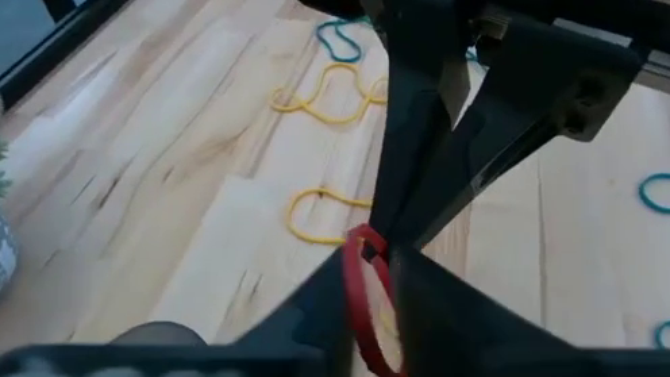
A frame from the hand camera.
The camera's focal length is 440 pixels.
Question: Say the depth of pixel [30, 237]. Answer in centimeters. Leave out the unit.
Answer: 30.0

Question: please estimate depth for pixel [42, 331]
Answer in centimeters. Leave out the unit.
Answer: 25.6

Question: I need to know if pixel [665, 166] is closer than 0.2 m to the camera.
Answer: no

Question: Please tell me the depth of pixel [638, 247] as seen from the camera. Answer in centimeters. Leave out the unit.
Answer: 26.8

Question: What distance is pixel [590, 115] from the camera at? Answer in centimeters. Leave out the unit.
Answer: 11.8

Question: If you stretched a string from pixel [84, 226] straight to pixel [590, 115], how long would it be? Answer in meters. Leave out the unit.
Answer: 0.310

